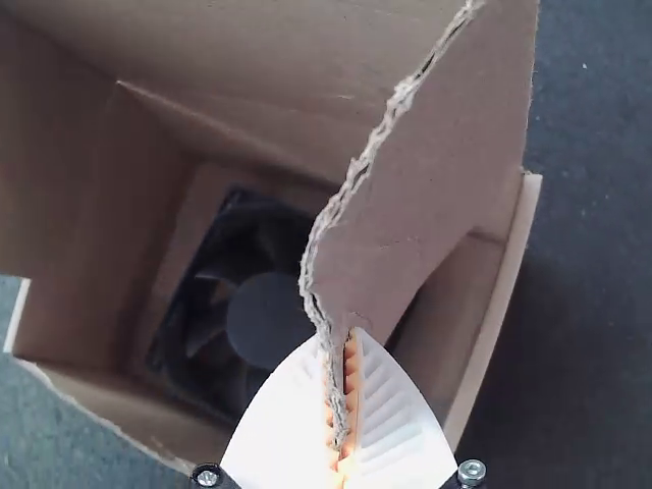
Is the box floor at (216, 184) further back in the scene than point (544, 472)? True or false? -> True
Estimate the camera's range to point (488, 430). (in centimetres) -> Approximately 23.3 centimetres.
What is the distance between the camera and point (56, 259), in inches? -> It's 8.1 inches away.
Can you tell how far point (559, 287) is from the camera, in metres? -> Approximately 0.237 metres.
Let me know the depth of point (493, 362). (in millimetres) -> Depth: 239 millimetres.
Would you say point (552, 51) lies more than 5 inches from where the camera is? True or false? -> True
